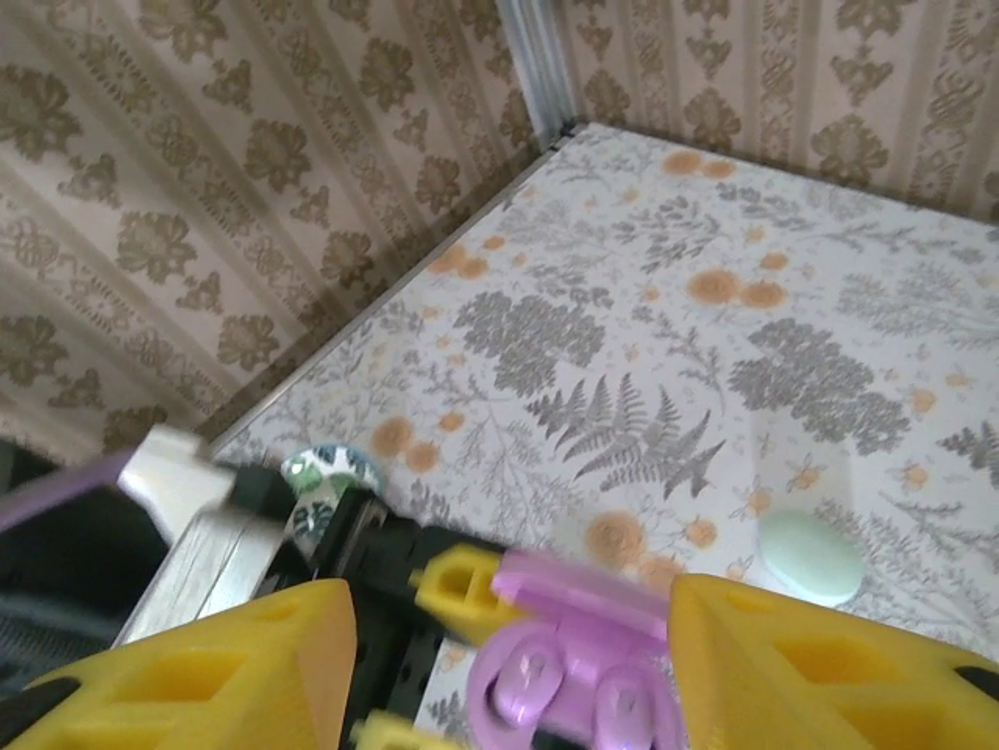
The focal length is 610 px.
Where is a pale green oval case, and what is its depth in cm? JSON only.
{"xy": [809, 558], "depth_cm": 34.9}
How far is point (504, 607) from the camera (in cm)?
18.5
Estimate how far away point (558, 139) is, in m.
0.78
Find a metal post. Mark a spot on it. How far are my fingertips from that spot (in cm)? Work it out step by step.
Where the fingertips would meet: pixel (511, 606), depth ≈ 9.3 cm
Metal post: pixel (539, 63), depth ≈ 72.0 cm
Forward = object depth - fingertip depth = 72.0 - 9.3 = 62.7 cm
Right of the fingertips ≈ 4.1 cm
Down from the fingertips ≈ -40.5 cm
Straight-line distance = sqrt(forward^2 + right^2 + down^2) = sqrt(62.7^2 + 4.1^2 + (-40.5)^2) = 74.8 cm
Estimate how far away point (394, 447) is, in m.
0.53
